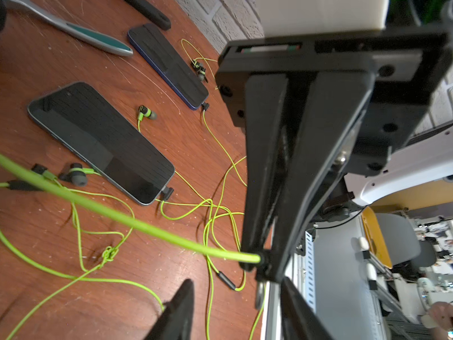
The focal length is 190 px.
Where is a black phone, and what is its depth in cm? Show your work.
Pixel: (77, 116)
Endpoints: (84, 161), (122, 115)
Size in pixels = √((122 - 84)² + (161 - 115)²) = 60 px
True size ≈ 7.1 cm
Distance = focal length · true size / size in pixels = 190 · 7.1 / 60 = 22.5 cm
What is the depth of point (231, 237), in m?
0.307
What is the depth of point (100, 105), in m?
0.233
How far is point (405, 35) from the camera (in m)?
0.065
